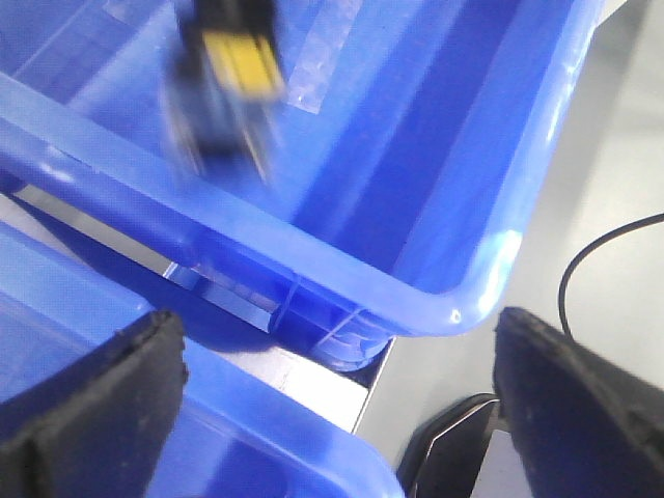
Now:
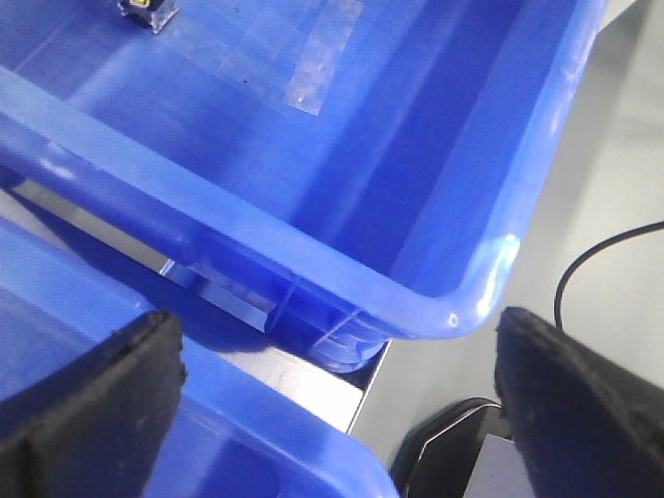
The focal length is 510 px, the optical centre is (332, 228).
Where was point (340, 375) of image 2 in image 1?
[345, 373]
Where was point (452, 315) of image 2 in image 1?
[455, 312]
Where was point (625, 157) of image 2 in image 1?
[627, 149]
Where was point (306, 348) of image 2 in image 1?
[310, 347]
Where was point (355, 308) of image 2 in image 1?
[357, 307]
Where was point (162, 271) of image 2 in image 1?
[165, 273]
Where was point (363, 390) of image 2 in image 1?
[368, 389]
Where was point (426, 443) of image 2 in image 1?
[434, 440]
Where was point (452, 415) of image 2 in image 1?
[460, 411]
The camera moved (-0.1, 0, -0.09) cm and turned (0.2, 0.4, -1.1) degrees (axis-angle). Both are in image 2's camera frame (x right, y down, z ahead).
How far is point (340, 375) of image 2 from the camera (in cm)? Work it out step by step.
In image 1: (345, 373)
Lens distortion: small
With the camera's turn undone = (345, 373) rotated by (-0.2, -0.4, 1.1) degrees = (339, 375)
Disparity in x = 339 - 340 = -1 px, too small to triangulate
Estimated depth: about 33.0 cm
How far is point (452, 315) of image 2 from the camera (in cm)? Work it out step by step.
In image 1: (455, 312)
Lens distortion: small
With the camera's turn undone = (455, 312) rotated by (-0.2, -0.4, 1.1) degrees = (450, 316)
Disparity in x = 450 - 452 = -2 px, too small to triangulate
Estimated depth: about 18.8 cm
